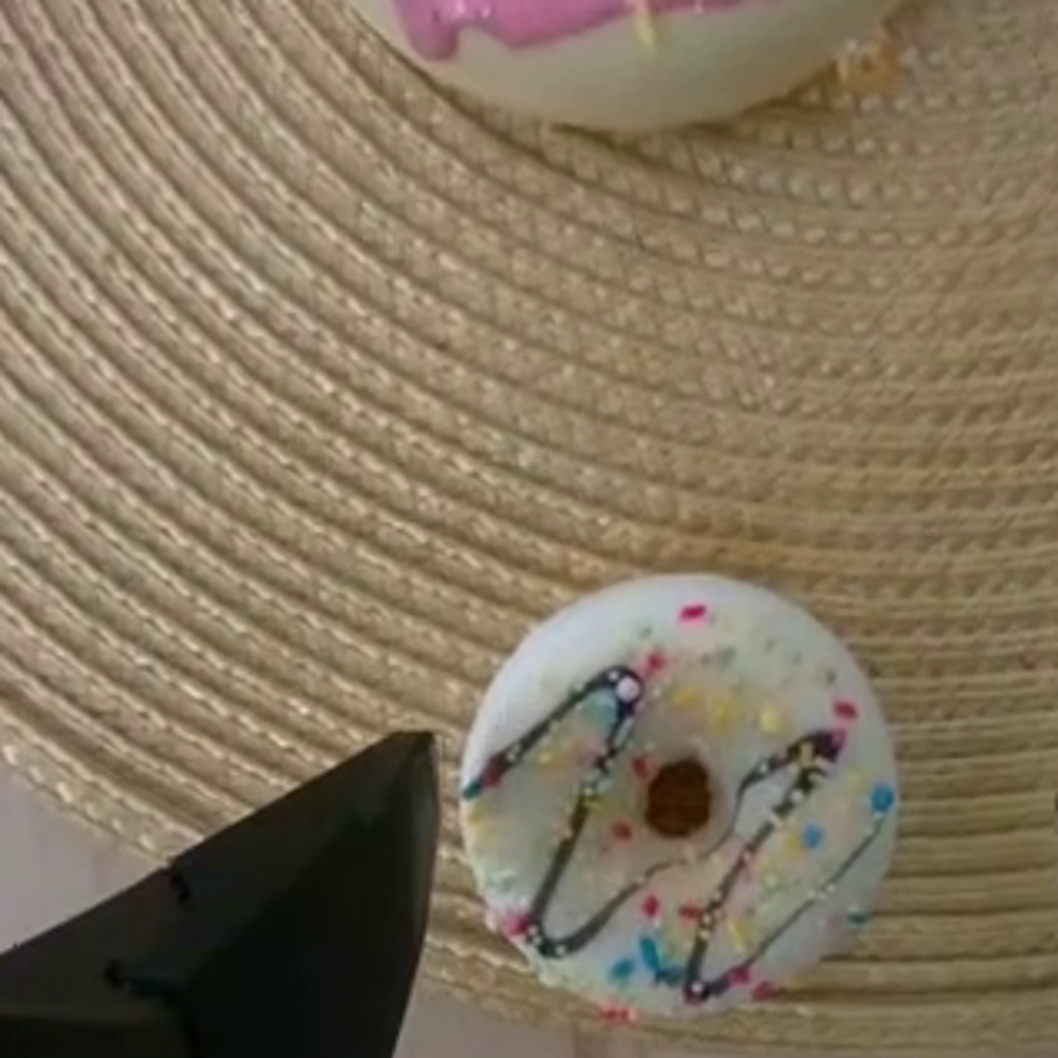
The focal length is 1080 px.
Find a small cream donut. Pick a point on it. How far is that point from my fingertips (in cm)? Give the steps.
Where the fingertips would meet: pixel (764, 788), depth ≈ 11.0 cm
Small cream donut: pixel (680, 790), depth ≈ 11.8 cm
Forward = object depth - fingertip depth = 11.8 - 11.0 = 0.8 cm
Right of the fingertips ≈ -0.8 cm
Down from the fingertips ≈ 0.2 cm
Distance = √(forward² + right² + down²) = √(0.8² + (-0.8)² + 0.2²) = 1.1 cm
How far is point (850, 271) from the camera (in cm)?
12.7
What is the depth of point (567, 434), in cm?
12.9
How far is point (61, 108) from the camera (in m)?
0.127
